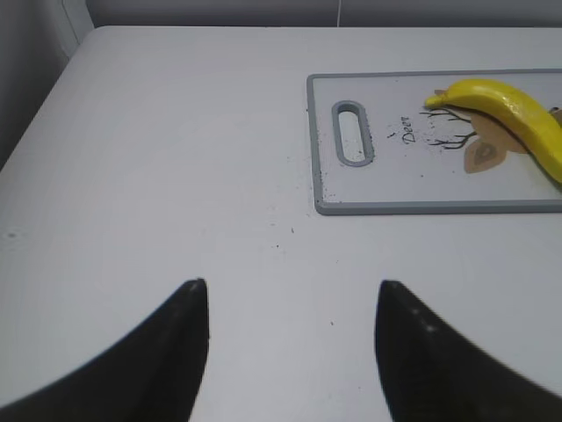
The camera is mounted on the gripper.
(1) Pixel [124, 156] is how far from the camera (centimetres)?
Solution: 48.8
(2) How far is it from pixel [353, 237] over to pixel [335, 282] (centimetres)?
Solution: 5.3
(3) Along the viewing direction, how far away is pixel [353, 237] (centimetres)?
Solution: 41.4
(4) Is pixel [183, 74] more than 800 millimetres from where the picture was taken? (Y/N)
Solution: N
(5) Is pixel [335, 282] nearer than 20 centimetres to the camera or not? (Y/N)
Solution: N
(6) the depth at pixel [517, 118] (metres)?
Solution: 0.473
